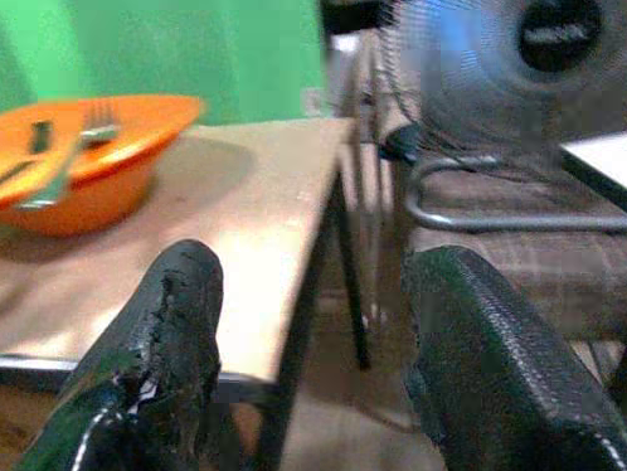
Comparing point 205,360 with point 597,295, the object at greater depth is point 597,295.
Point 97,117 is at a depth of 41.0 cm.
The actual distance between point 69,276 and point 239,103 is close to 24.9 cm.
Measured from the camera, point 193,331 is 7.5 cm away.
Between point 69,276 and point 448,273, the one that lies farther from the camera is point 69,276.
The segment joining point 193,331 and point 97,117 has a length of 38.9 cm.
